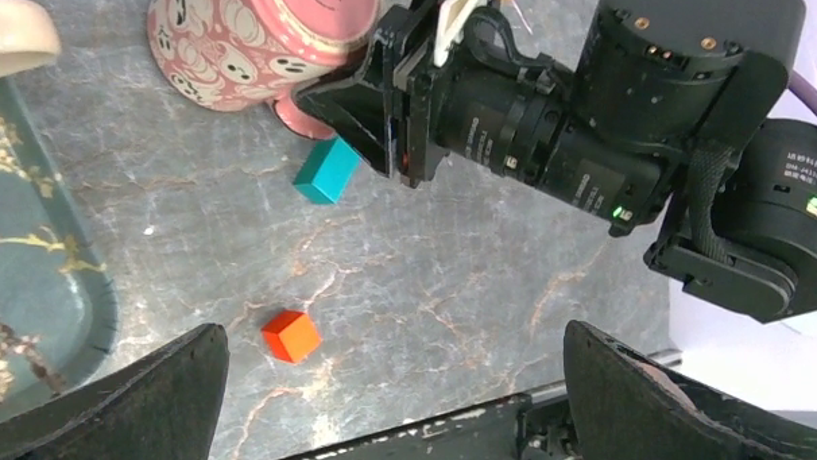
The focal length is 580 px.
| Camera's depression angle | 47 deg |
